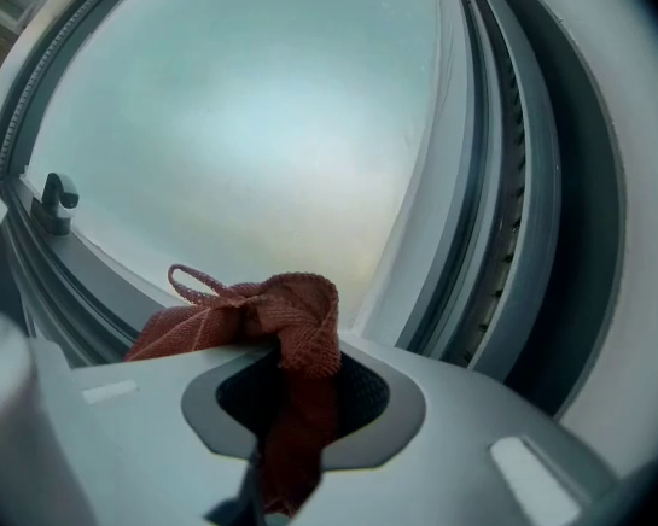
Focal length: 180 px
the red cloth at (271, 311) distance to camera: 8.1 cm
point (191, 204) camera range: 11.5 cm
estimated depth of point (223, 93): 10.1 cm
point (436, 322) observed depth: 8.2 cm
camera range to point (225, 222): 12.2 cm
